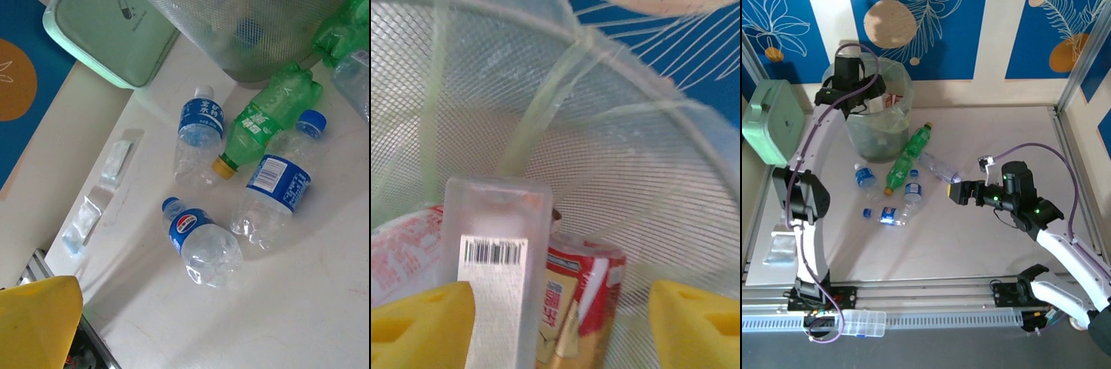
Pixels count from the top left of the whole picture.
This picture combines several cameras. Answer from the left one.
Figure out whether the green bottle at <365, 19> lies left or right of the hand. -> Right
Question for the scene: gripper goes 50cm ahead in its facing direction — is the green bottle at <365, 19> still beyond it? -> No
